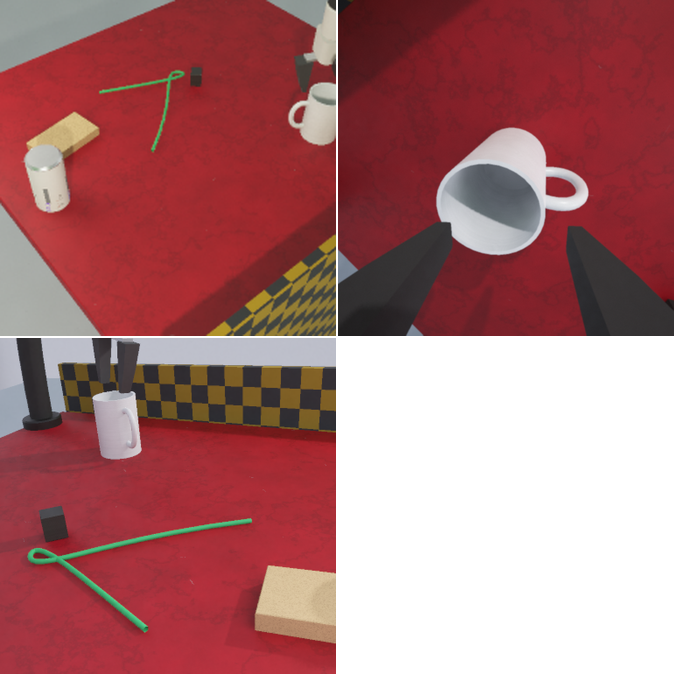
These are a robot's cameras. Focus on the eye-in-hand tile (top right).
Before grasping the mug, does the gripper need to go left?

yep

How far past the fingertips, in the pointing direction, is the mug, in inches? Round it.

4 inches

